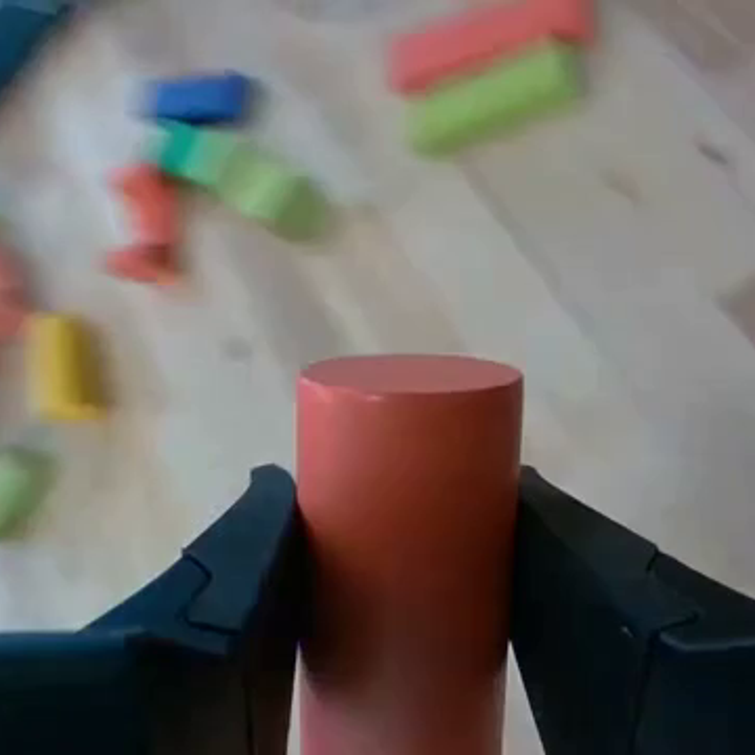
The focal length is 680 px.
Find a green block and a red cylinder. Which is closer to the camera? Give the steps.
Green block: pixel (527, 87), depth ≈ 29.0 cm
Red cylinder: pixel (405, 418), depth ≈ 7.7 cm
Depths: 7.7 < 29.0
Closer: red cylinder
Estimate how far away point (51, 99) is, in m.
0.484
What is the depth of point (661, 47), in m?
0.276
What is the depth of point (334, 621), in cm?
8.4
